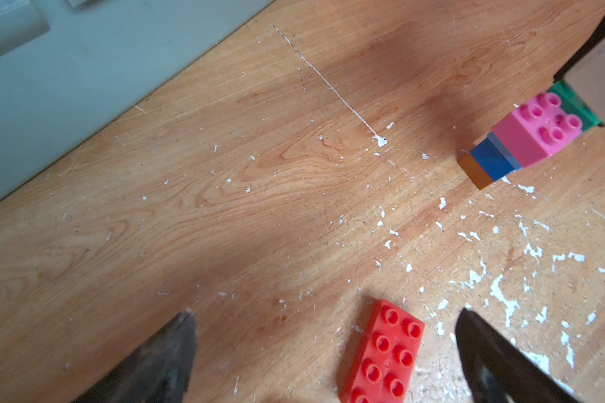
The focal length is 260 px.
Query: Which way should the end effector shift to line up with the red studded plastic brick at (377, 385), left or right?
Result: right
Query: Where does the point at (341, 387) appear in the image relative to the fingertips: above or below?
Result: below
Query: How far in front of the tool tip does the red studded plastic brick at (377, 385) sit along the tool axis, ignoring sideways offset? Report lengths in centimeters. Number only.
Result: 2.8
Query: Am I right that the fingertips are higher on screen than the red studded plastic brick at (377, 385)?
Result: yes
